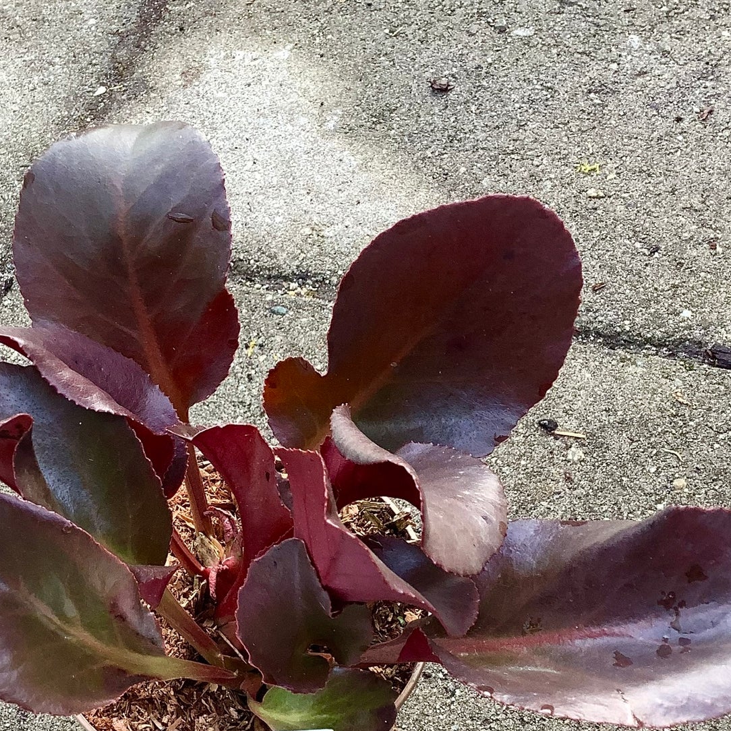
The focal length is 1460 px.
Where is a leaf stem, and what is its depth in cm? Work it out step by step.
Location: (197, 493)
Endpoints: (188, 442), (205, 535)
Size in the image = √((205 - 188)² + (535 - 442)²) = 95 px
True size ≈ 5.0 cm
Depth = focal length · true size / size in the image = 1460 · 5.0 / 95 = 76.8 cm
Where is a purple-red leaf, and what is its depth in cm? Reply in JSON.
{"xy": [35, 602], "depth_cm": 62.0}
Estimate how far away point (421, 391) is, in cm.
67.2
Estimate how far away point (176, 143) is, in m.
0.679
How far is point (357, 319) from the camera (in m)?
0.659
